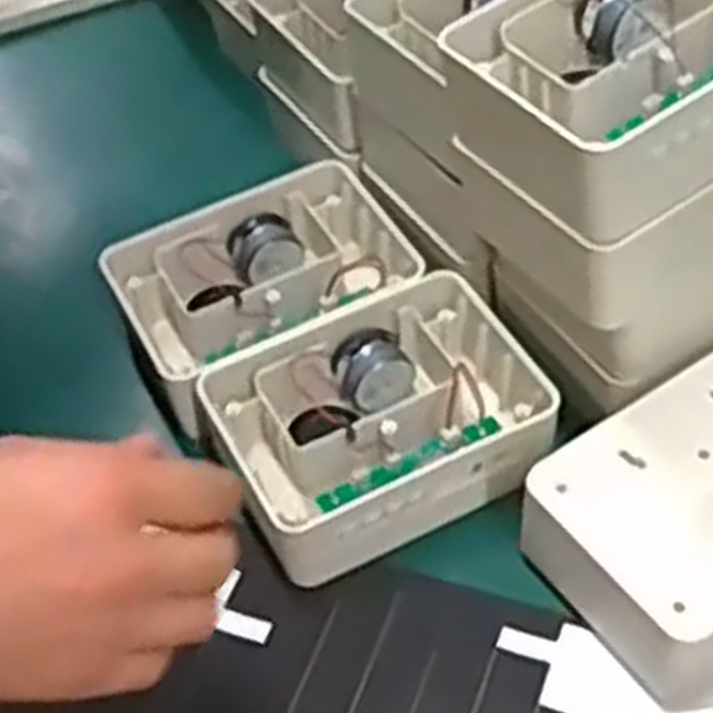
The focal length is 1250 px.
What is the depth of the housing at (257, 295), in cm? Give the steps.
Edge pixels: (139, 356), (366, 187)
Actual size: about 14.7 cm
Size in pixels = sqrt((366 - 139)^2 + (356 - 187)^2) = 283 px
Distance = focal length * actual size / size in pixels = 1250 * 14.7 / 283 = 64.9 cm
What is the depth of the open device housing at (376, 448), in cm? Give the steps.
Edge pixels: (248, 515), (544, 372)
Actual size: about 15.5 cm
Size in pixels = sqrt((544 - 248)^2 + (515 - 372)^2) = 329 px
Distance = focal length * actual size / size in pixels = 1250 * 15.5 / 329 = 58.9 cm
